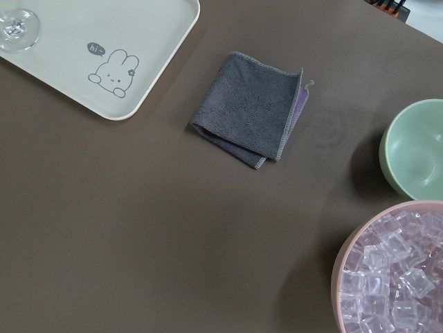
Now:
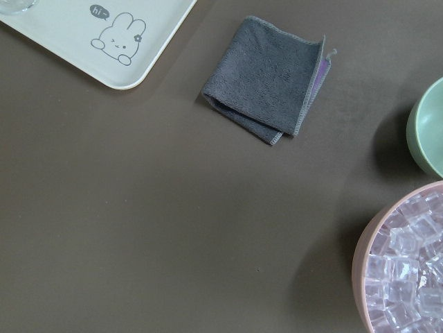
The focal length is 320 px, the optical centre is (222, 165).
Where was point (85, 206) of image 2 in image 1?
[82, 229]
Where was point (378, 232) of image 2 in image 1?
[352, 250]
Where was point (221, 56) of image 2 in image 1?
[208, 88]
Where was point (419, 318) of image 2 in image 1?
[392, 329]
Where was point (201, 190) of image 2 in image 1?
[191, 212]
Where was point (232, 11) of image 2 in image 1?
[218, 47]
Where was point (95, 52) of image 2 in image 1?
[92, 86]
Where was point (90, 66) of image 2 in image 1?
[87, 99]
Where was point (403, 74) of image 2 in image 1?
[376, 101]
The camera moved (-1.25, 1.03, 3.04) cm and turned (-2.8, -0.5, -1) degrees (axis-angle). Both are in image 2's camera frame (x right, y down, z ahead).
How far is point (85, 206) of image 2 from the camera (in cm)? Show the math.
Match in image 1: (82, 229)
Lens distortion: small
With the camera's turn undone = (82, 229) rotated by (2.8, 0.5, 1) degrees = (86, 210)
Shift in y = 210 − 206 = 4 px, too small to triangulate
Depth ≈ 38.5 cm
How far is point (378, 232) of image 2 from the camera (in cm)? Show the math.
Match in image 1: (352, 250)
Lens distortion: small
With the camera's turn undone = (352, 250) rotated by (2.8, 0.5, 1) degrees = (352, 236)
Shift in x = 352 − 378 = -26 px
Pixels from centre = 352 − 222 = 130 px
Depth = (focal length × move right − pixels from centre × move ahead) / shift = (320 × (-1.25) − 130 × 3.04) / (-26) = (-400 − 395.2) / (-26) = -795.2 / (-26) = 30.6 cm
